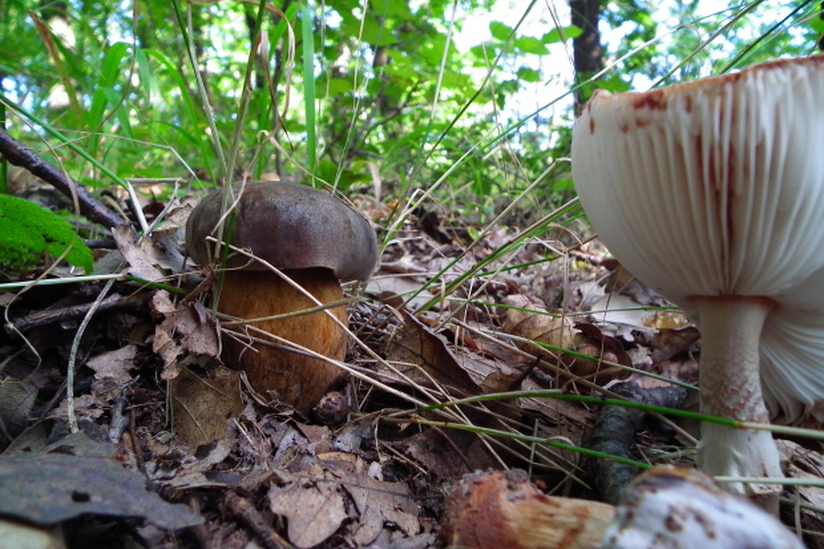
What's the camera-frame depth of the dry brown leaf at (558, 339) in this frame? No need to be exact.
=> Around 30 centimetres.
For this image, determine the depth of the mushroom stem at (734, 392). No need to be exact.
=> Around 17 centimetres.
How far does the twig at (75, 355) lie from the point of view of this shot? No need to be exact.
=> Around 22 centimetres.
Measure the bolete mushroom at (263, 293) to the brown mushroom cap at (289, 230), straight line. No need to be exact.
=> Around 3 centimetres.
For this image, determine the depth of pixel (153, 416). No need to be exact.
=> Around 22 centimetres.
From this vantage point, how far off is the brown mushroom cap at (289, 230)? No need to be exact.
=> Around 23 centimetres.
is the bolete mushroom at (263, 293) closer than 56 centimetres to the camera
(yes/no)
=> Yes.
